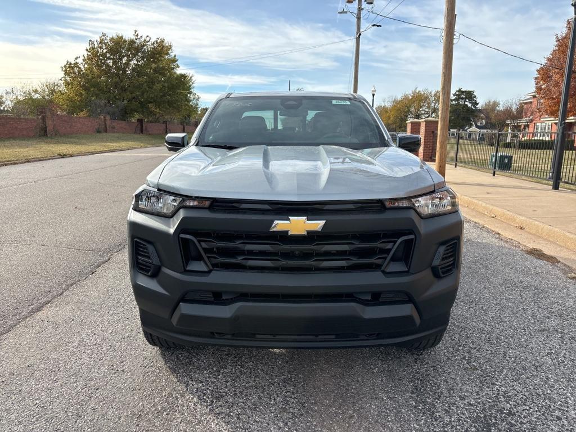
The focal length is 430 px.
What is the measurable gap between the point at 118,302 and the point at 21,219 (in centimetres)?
408

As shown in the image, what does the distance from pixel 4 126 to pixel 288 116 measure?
27187 millimetres

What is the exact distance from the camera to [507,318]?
342cm

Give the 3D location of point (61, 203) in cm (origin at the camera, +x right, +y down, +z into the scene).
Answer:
(-422, -22, 794)

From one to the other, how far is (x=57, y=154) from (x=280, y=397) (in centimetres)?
1983

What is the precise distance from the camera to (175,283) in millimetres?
2164

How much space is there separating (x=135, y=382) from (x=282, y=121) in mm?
2409

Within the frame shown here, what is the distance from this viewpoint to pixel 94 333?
3.11 meters

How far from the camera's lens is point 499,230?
21.5 feet

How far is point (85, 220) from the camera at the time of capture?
21.8 ft

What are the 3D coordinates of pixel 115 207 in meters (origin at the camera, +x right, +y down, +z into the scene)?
(-3.11, -0.16, 7.67)

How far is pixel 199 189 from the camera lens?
86.4 inches

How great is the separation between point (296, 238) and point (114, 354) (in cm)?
159

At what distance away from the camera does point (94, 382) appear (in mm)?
2512

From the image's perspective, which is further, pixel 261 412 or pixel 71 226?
pixel 71 226

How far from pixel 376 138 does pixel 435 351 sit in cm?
176

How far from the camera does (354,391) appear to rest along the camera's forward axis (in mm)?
2432

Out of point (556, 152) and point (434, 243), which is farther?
point (556, 152)

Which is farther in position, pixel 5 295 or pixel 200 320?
pixel 5 295

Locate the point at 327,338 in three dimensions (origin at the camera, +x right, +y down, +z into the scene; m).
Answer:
(0.21, 0.64, 2.22)

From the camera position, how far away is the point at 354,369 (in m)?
2.67

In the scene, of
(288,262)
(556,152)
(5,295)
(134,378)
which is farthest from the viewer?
(556,152)

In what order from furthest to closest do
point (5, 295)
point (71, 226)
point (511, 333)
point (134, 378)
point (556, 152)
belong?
point (556, 152), point (71, 226), point (5, 295), point (511, 333), point (134, 378)
